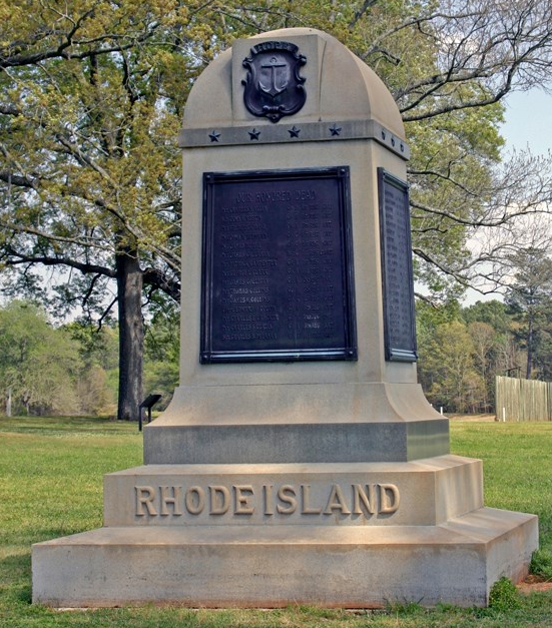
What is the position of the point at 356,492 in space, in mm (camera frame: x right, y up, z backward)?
(517, -1149, -7105)

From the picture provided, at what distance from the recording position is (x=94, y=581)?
6.98 metres

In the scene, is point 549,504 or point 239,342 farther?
point 549,504

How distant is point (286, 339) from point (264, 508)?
1.24 m

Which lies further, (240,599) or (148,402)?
(148,402)

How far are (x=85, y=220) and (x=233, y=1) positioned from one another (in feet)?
23.1

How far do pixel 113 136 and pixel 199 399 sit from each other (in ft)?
69.6

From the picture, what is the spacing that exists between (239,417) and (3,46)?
60.5 ft

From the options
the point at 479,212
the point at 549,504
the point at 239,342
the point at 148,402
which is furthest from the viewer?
the point at 479,212

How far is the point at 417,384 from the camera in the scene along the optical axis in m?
8.59

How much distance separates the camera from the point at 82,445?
76.0 feet

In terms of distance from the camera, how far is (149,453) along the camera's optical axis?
7660 mm

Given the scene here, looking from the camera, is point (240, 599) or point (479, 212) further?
point (479, 212)

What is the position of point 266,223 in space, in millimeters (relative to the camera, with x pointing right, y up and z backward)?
(-65, 648, -7918)

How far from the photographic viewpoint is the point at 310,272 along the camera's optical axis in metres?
7.81

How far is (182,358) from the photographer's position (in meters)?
7.92

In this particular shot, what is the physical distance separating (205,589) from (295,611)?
0.62 m

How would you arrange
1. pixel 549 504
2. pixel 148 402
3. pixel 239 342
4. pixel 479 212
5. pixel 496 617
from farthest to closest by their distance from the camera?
pixel 479 212 → pixel 148 402 → pixel 549 504 → pixel 239 342 → pixel 496 617

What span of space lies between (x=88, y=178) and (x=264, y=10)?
640 centimetres

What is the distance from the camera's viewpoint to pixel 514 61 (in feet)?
83.0

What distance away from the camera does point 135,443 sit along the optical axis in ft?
76.6

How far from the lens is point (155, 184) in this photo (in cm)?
2533

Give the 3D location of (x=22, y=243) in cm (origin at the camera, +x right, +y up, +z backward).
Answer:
(-854, 236, -3716)
